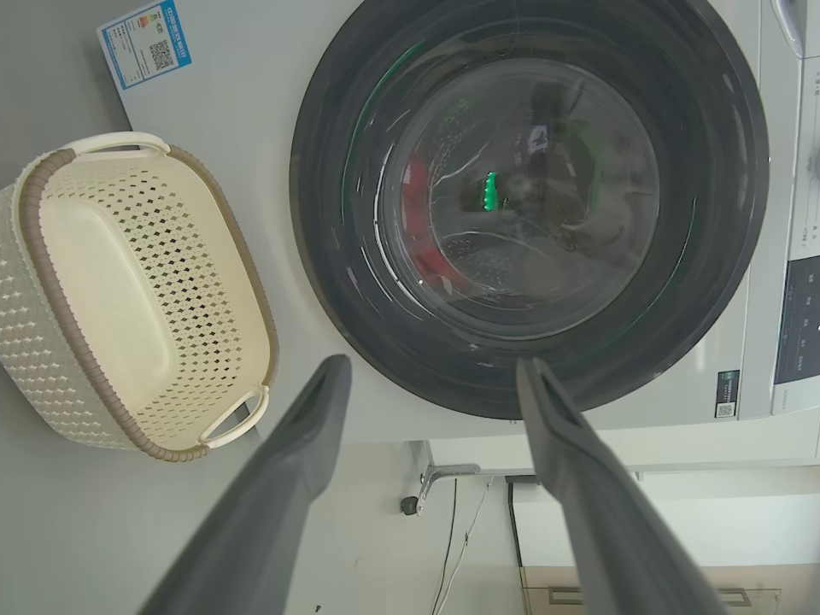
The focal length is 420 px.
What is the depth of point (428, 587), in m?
1.294
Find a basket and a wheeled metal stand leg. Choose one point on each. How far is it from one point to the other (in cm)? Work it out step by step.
Basket: at (104, 267), depth ≈ 43.2 cm
Wheeled metal stand leg: at (412, 505), depth ≈ 115.3 cm
Difference in the image plane ≈ 62.1 cm
Depth difference = 115.3 - 43.2 = 72.1 cm
Distance = √(difference in the image plane² + depth difference²) = √(62.1² + 72.1²) = 95.2 cm
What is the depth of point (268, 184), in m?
0.453
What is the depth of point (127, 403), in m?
0.443
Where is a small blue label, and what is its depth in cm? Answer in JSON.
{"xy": [143, 37], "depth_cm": 41.9}
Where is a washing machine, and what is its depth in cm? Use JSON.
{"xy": [556, 180], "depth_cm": 44.8}
